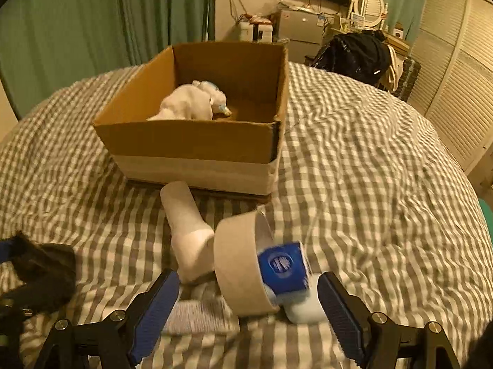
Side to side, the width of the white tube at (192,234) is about 4 centimetres.
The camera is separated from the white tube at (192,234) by 18 centimetres.
